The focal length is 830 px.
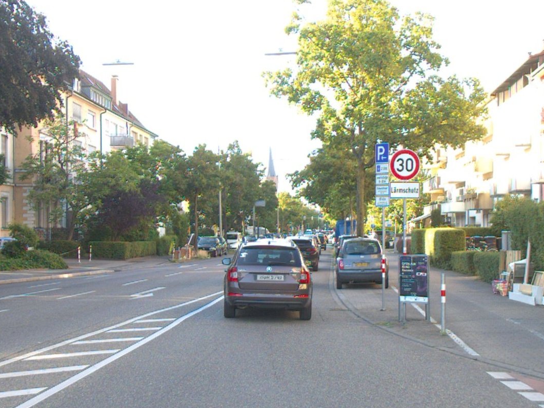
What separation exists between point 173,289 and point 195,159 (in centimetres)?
3510

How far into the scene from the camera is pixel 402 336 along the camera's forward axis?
1409 cm

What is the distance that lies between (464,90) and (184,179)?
30.1 metres

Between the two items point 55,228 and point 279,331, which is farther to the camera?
point 55,228

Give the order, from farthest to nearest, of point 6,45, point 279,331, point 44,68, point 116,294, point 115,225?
point 115,225, point 44,68, point 6,45, point 116,294, point 279,331

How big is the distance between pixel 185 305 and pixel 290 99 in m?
16.6

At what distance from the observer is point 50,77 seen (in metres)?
31.9

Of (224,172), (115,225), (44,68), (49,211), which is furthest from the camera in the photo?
(224,172)

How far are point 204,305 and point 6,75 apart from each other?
44.4 feet

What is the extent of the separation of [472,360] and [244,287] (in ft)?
17.0

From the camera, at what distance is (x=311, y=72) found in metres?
34.4

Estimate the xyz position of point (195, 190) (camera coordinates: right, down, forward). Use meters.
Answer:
(-5.78, -0.94, 62.23)

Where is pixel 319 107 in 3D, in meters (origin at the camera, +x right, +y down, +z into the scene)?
(1.93, -3.72, 33.62)

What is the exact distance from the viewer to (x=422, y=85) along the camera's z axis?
29.7 metres

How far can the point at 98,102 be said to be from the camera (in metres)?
76.4

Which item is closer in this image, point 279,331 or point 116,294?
point 279,331

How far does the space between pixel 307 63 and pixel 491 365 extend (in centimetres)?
2382

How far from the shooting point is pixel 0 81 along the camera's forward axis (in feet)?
93.0

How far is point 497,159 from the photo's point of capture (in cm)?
6320

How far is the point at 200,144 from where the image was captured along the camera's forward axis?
2359 inches

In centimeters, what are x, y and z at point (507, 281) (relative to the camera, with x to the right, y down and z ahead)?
(642, 202, 2251)

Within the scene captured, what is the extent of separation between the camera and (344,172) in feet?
149

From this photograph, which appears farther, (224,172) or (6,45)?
(224,172)
